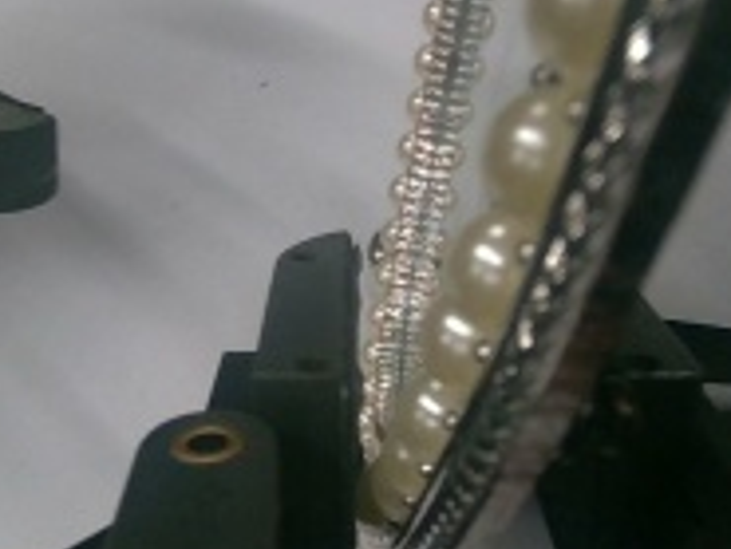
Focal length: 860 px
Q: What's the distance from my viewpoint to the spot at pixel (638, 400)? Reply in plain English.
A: Looking through the camera, the spot at pixel (638, 400) is about 2.9 inches away.
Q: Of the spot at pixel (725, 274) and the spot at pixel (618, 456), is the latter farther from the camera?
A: no
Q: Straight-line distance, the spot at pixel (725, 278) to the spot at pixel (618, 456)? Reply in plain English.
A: The direct distance between the spot at pixel (725, 278) and the spot at pixel (618, 456) works out to 3.8 inches.
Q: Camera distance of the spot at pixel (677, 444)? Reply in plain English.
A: The spot at pixel (677, 444) has a depth from the camera of 2.9 inches.
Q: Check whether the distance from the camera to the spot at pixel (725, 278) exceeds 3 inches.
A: yes
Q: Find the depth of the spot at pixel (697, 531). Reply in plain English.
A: Measured from the camera, the spot at pixel (697, 531) is 2.8 inches away.
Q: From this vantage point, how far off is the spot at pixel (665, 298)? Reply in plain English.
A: Looking through the camera, the spot at pixel (665, 298) is about 6.3 inches away.
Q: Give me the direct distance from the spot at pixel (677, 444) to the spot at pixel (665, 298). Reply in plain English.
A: A string stretched from the spot at pixel (677, 444) to the spot at pixel (665, 298) would measure 3.6 inches.
